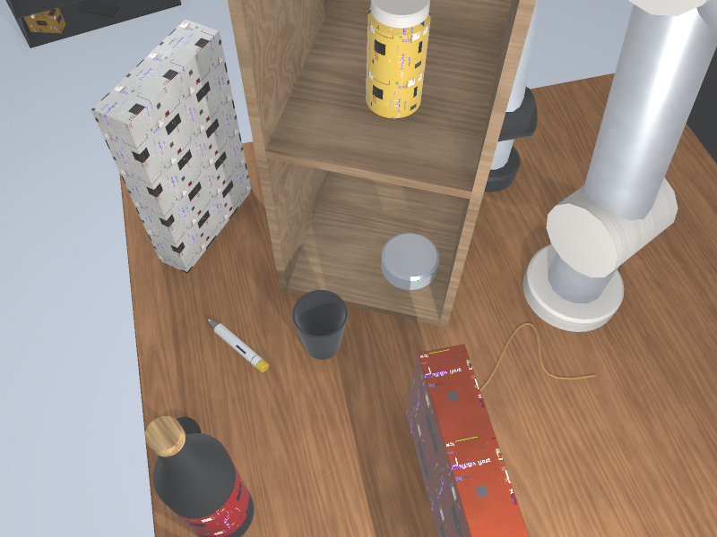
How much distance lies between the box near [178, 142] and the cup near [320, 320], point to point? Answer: I get 31 centimeters.
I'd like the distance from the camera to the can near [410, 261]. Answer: 94 centimeters.
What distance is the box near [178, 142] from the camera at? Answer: Roughly 82 centimeters from the viewpoint.
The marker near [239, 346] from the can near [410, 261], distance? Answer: Around 27 centimeters.
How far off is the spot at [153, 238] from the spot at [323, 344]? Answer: Best guess: 30 centimeters.
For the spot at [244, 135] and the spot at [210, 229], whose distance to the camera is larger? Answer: The spot at [244, 135] is more distant.
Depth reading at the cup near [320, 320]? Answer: Roughly 91 centimeters from the viewpoint.
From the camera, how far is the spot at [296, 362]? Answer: Looks like 90 centimeters.
